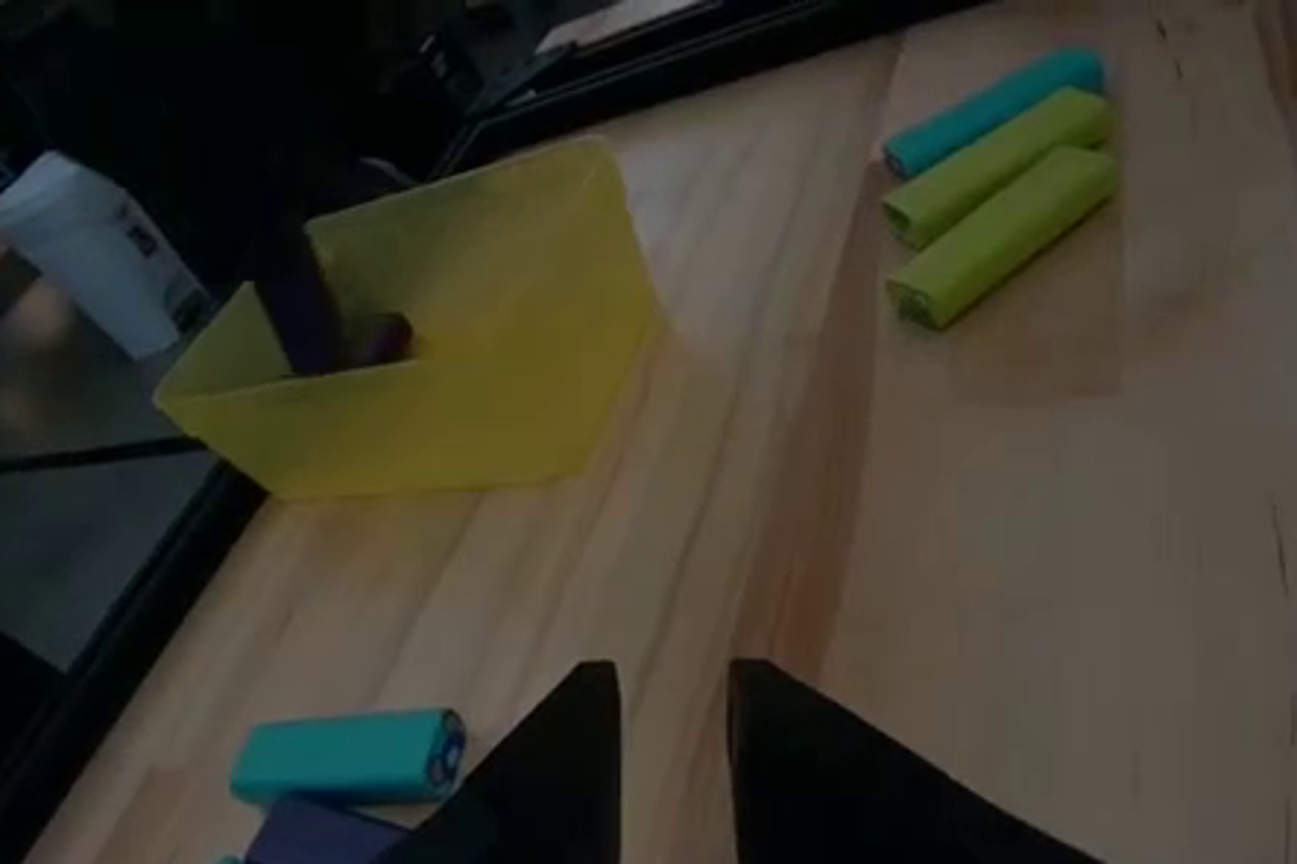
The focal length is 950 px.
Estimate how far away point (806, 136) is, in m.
0.419
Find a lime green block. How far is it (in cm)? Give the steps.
Location: (929, 203)
Edges: (893, 225), (1105, 101)
Span in pixels = sqrt((1105 - 893)^2 + (225 - 101)^2) = 246 px
True span ≈ 7.9 cm
Distance = focal length * true span / span in pixels = 950 * 7.9 / 246 = 30.5 cm
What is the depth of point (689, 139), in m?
0.471
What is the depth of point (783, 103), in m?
0.451
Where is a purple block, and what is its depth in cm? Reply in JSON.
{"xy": [320, 844], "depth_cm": 25.9}
